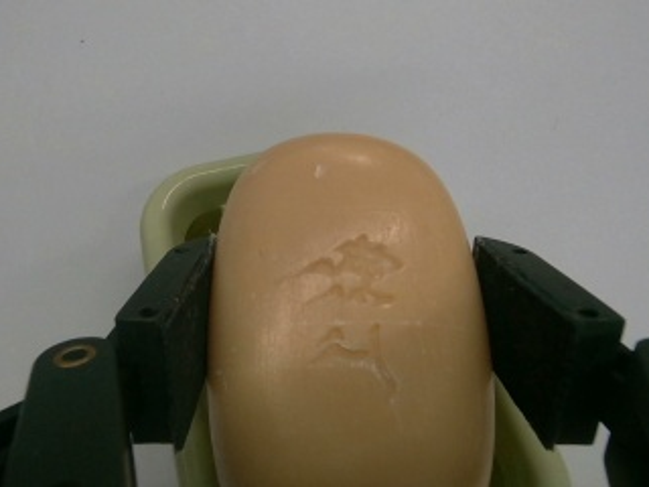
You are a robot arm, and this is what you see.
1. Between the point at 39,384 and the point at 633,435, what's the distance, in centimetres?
Estimated: 8.4 cm.
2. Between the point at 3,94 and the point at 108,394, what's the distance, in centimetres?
Estimated: 17.7 cm.
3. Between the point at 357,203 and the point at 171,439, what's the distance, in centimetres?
Estimated: 5.3 cm.
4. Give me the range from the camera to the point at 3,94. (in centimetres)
The camera is 17.4 cm from the point at 3,94.
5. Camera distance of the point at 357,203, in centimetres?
8.7 cm.
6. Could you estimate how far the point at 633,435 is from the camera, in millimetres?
I'd estimate 65 mm.
